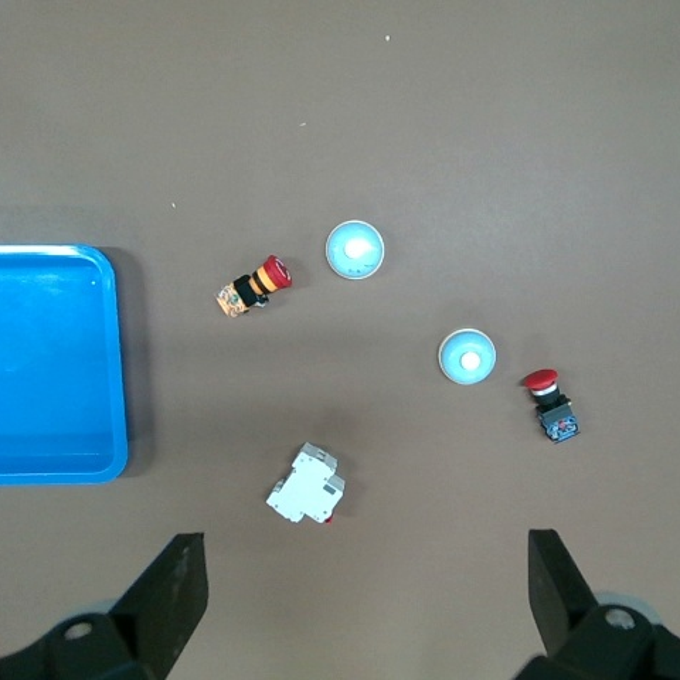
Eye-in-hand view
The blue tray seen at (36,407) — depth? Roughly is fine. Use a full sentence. As far as I can tell, the blue tray seen at (36,407) is 25 inches from the camera.
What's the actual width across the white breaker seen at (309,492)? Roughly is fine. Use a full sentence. In reality, the white breaker seen at (309,492) is 2 inches wide.
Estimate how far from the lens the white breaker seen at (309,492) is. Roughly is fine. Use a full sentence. The white breaker seen at (309,492) is at a depth of 24 inches.
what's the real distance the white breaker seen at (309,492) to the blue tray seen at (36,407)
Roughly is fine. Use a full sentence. Taking depth into account, the white breaker seen at (309,492) and the blue tray seen at (36,407) are 13 inches apart.
